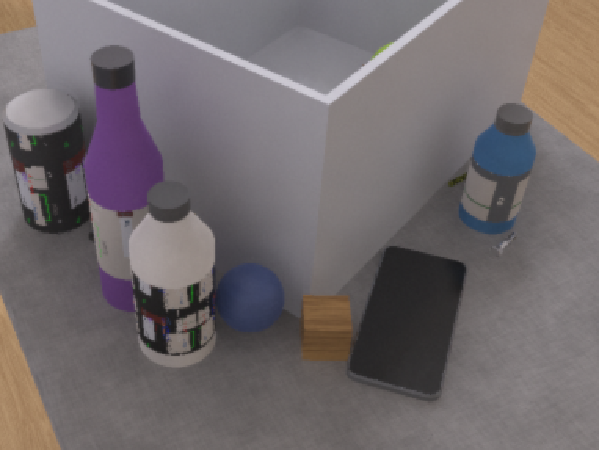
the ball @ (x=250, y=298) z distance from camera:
66.9 cm
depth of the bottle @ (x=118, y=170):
61.7 cm
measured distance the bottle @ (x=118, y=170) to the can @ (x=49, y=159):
12.9 cm
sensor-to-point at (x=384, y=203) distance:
74.5 cm
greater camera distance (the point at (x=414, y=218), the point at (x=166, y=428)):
the point at (x=414, y=218)
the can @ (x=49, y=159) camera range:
71.6 cm
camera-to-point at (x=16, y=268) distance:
74.4 cm
